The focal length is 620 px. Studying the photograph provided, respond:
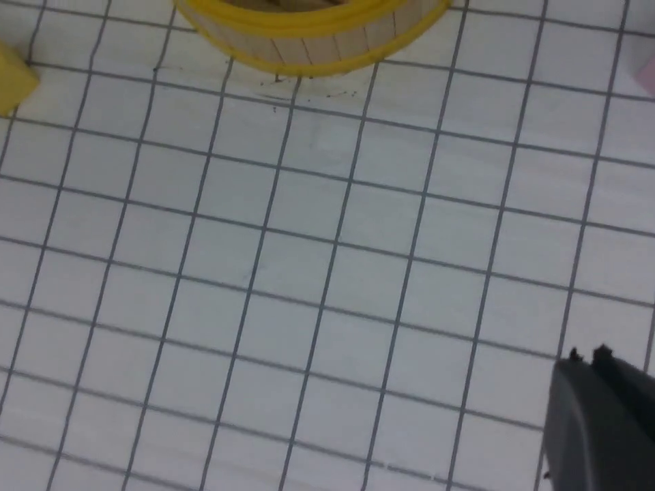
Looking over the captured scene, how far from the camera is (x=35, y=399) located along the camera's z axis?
44.2cm

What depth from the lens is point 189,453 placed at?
412 millimetres

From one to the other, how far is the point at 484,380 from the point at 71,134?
34.8cm

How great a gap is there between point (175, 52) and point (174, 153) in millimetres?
77

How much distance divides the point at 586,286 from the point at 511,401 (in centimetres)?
8.4

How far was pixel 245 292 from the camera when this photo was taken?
423 millimetres

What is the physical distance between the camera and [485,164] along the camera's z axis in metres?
0.404

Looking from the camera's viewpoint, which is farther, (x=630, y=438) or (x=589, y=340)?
(x=589, y=340)

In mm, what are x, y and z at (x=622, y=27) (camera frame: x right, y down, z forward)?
(191, -141, 400)

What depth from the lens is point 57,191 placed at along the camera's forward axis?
469mm

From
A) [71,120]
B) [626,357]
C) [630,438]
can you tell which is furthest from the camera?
[71,120]

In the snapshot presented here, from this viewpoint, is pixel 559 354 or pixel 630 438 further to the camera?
pixel 559 354

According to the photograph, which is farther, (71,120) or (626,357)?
(71,120)

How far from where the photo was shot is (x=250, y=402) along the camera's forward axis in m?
0.409

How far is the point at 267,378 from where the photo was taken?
40.9cm

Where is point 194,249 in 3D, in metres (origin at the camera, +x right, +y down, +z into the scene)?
(-0.093, 0.003, 0.434)

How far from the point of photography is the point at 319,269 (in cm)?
41.5

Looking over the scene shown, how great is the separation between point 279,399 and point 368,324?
7.6 centimetres

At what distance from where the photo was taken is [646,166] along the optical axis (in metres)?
0.383

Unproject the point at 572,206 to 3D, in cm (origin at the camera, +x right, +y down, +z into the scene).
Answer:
(15.5, -2.5, 38.9)

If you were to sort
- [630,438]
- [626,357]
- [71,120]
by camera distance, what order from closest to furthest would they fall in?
1. [630,438]
2. [626,357]
3. [71,120]

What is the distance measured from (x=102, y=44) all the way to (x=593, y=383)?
0.472m

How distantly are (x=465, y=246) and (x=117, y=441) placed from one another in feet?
0.881
